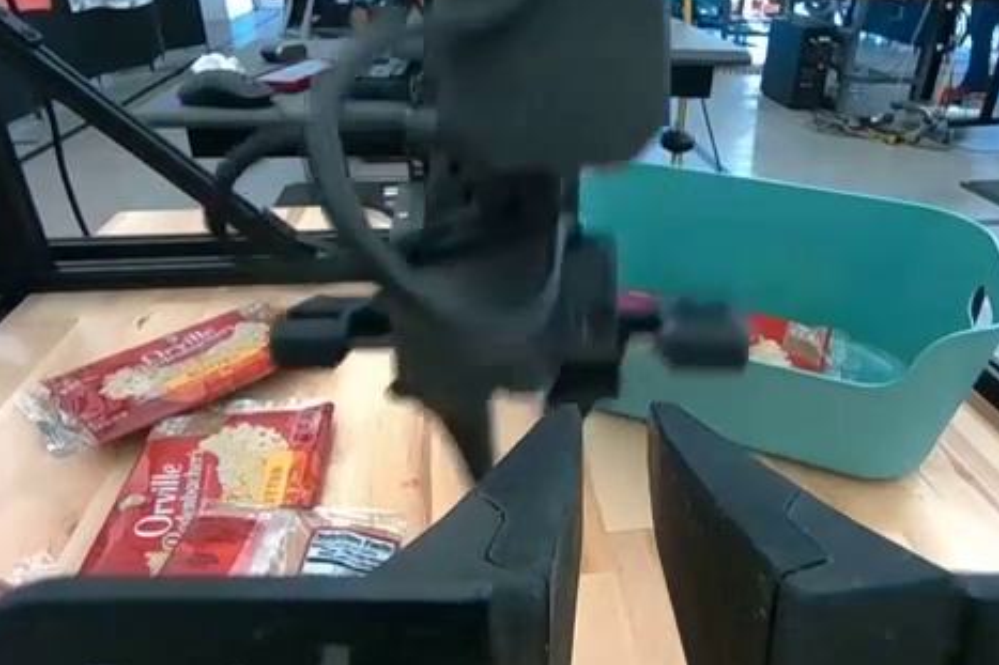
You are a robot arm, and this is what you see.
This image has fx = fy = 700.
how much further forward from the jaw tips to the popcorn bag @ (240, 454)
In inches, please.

roughly 9.3 in

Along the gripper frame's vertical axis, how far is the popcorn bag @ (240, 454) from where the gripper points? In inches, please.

down by 6.1 in

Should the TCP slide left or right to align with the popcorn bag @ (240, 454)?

left

